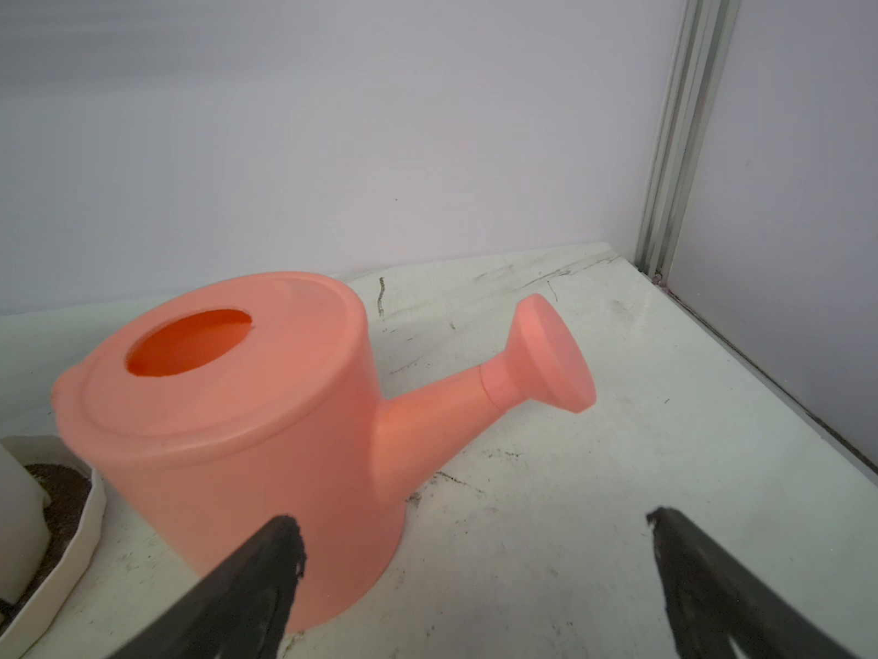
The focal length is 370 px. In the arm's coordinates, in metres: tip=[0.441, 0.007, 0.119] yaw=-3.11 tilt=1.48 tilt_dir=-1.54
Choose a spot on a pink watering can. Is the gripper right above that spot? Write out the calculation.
Pink watering can: pixel (247, 411)
Where the gripper would land: below the image
Error right in the image ~ -0.060 m
Error up in the image ~ 0.023 m
Image right, in the arm's axes = (cos(yaw), sin(yaw)) = (cos(-3.11), sin(-3.11)) = (-1.000, -0.032)
Image up, in the arm's axes = (-sin(yaw), cos(yaw)) = (0.032, -1.000)
Move = error right * image right + error up * image up = -0.060 * (-1.000, -0.032) + 0.023 * (0.032, -1.000) = (0.061, -0.021) m
New position = tip + move = (0.441, 0.007) + (0.061, -0.021) = (0.502, -0.014) m
Distance to move = sqrt(0.061**2 + (-0.021)**2) = 0.065 m
Lined up (within 0.02 m)? 0.065 >= 0.02, so no
